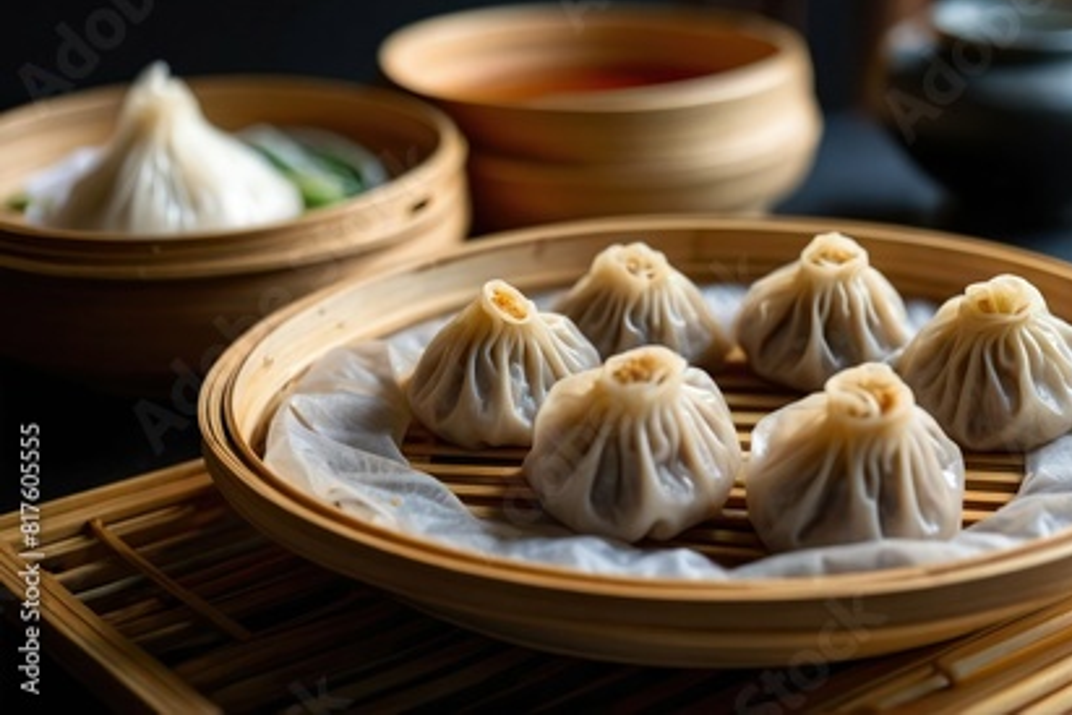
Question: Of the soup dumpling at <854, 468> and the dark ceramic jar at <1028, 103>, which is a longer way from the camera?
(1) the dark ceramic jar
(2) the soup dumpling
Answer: (1)

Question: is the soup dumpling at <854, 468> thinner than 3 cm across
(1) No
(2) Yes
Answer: (1)

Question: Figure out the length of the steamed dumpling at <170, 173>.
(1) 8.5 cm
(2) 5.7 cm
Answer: (1)

